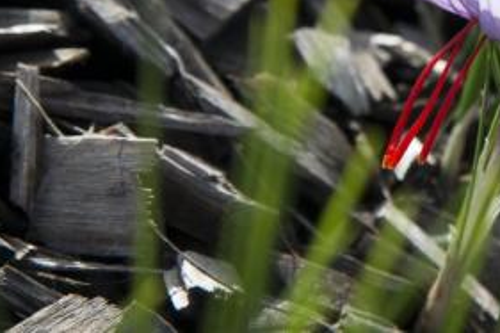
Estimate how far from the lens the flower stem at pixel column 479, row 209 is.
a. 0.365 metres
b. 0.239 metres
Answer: a
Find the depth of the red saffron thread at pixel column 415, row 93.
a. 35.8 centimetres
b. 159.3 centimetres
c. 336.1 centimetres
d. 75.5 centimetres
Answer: a
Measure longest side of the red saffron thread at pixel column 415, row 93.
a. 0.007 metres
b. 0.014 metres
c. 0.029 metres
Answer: c
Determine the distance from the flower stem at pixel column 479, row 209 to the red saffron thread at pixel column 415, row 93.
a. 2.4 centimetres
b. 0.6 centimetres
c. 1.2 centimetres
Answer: a
